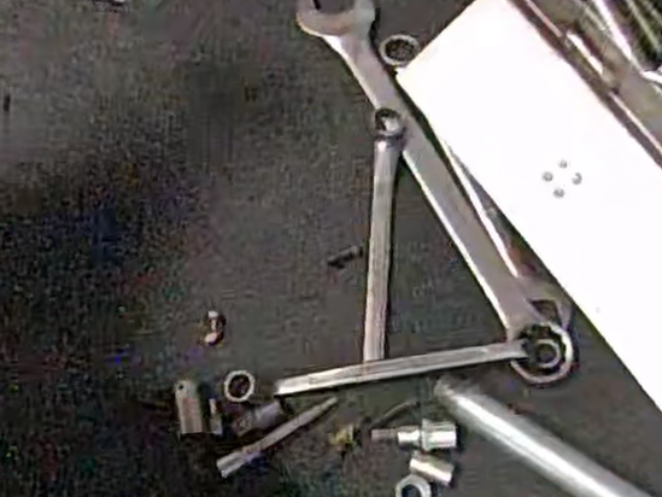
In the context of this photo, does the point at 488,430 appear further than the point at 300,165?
No

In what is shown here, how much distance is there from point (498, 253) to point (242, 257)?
18.6 centimetres

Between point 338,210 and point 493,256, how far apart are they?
0.390 feet

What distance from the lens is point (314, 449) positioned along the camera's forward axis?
0.595m

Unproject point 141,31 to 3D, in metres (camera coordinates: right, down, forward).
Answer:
(-0.156, -0.178, 0.741)

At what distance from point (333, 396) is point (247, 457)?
73mm

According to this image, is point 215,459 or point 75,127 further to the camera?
point 75,127

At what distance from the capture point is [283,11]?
75.6 centimetres

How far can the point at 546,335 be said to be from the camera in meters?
0.627

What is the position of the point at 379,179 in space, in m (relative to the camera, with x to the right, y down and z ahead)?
(0.036, -0.052, 0.682)

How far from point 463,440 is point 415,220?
0.168 meters

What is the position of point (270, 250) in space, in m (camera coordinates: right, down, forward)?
(-0.044, 0.001, 0.661)

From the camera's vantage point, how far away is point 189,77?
2.381 ft

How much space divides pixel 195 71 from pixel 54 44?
119 millimetres

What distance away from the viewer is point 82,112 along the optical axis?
0.703 m

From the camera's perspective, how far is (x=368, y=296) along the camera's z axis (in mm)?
655

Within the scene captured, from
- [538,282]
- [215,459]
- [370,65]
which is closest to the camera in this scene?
[215,459]

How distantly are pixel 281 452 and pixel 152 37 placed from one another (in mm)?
360

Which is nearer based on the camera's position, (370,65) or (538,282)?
(538,282)

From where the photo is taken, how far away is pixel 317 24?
2.401ft

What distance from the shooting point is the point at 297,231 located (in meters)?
0.670

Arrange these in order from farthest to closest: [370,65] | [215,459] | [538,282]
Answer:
[370,65] > [538,282] > [215,459]

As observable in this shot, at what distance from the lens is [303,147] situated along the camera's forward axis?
691 mm
